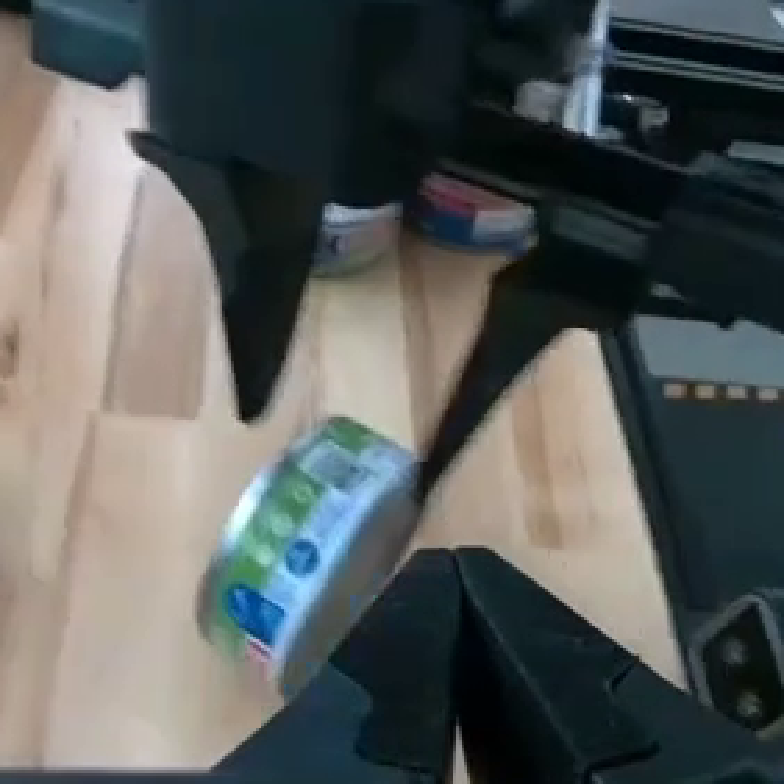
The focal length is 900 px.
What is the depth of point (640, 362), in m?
0.421
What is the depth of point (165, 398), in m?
0.364
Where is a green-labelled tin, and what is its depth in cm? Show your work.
Location: (321, 526)
Edge pixels: (228, 654), (387, 440)
Size in pixels = √((387 − 228)² + (654 − 440)²) = 267 px
Actual size ≈ 7.7 cm
Depth = focal length × actual size / size in pixels = 900 × 7.7 / 267 = 26.0 cm
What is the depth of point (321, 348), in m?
0.397
